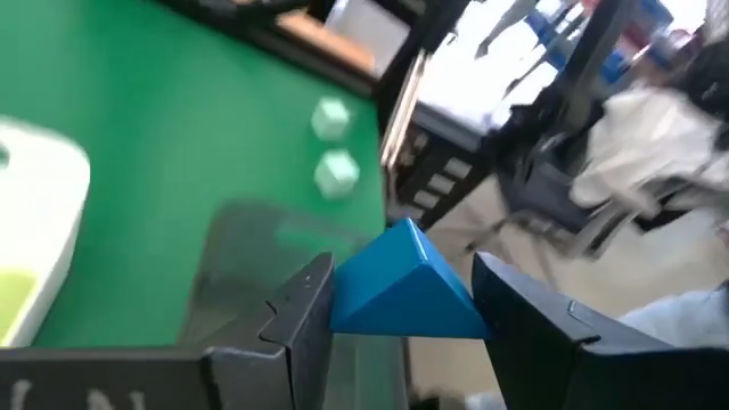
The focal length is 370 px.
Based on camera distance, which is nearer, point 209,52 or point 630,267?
point 209,52

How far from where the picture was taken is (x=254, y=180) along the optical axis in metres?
0.340

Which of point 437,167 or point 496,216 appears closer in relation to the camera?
point 437,167

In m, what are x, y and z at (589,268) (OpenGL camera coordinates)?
(1.411, -0.378, -2.326)

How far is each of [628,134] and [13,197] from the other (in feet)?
5.575

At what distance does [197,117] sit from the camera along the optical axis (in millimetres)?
349

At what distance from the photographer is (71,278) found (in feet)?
0.721

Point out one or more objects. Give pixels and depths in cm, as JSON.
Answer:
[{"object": "blue block", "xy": [401, 289], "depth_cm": 8.6}]

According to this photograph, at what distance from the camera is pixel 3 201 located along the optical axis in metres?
0.182

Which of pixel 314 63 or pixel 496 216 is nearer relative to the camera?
pixel 314 63

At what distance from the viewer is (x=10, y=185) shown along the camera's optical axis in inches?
7.08

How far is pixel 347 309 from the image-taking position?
90 millimetres

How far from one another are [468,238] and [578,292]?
85.2 cm

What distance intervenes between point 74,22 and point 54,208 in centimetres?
26.5

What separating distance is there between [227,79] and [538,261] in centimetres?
202.9

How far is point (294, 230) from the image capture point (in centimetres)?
24.8

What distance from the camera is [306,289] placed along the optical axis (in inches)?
3.15

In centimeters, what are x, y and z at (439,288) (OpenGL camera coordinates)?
(1.7, -1.9, -8.6)
